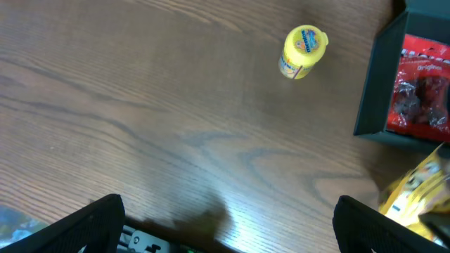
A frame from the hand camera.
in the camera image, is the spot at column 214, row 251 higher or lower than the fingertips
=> In the camera image, the spot at column 214, row 251 appears lower than the fingertips.
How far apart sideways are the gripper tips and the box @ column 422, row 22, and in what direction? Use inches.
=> Estimate: 11.1 inches right.
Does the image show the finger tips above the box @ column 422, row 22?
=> No.
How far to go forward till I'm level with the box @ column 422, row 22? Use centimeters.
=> Estimated 28.9 centimeters.
